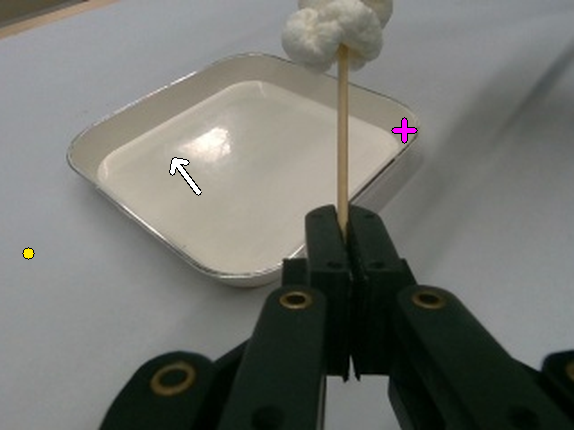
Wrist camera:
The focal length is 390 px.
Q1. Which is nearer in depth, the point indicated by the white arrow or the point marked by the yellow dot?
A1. The point marked by the yellow dot

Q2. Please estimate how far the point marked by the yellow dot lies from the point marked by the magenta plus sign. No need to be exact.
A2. 20 centimeters

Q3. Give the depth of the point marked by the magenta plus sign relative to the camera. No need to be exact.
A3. 22 centimeters

